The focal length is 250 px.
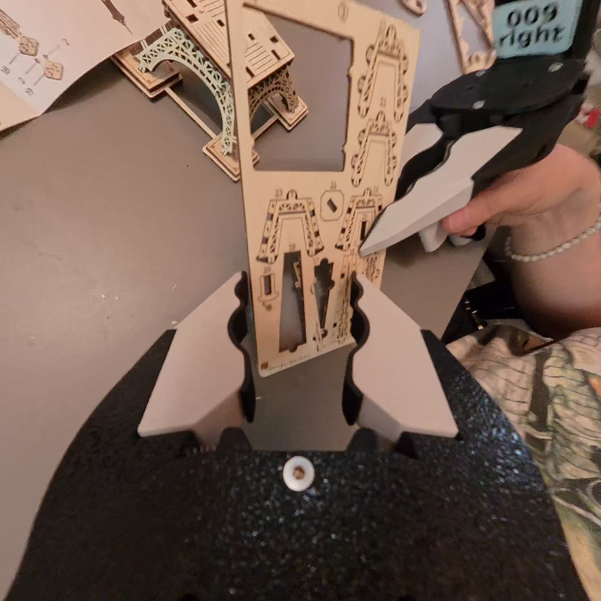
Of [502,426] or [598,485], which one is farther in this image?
[598,485]

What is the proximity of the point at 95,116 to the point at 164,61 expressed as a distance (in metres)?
0.050

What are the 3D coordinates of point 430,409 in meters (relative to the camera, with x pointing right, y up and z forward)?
(0.034, -0.029, 0.066)

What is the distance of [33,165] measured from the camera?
0.383 ft

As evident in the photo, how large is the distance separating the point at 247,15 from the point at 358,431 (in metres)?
0.197

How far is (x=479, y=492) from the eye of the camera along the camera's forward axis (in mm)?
51

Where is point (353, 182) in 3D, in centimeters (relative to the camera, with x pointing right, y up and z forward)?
(2.7, 6.1, 13.0)

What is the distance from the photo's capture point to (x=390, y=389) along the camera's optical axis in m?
0.071

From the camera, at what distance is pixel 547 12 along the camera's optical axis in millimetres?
134

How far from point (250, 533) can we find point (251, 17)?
20.9 cm

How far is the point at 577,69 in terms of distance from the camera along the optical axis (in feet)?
0.446

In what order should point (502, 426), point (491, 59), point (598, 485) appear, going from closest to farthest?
1. point (502, 426)
2. point (598, 485)
3. point (491, 59)

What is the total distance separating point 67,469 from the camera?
54 mm

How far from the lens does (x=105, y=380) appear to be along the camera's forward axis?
0.120m

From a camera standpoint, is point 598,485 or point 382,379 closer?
point 382,379

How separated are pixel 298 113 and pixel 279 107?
0.014m

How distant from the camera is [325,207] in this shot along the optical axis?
12.6cm

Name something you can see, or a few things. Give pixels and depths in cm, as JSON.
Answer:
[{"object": "grey table", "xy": [97, 228], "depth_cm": 12.5}, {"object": "paper instruction sheet", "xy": [65, 32], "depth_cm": 11.6}, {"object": "flat wooden parts sheet", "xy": [292, 182], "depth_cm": 11.4}]
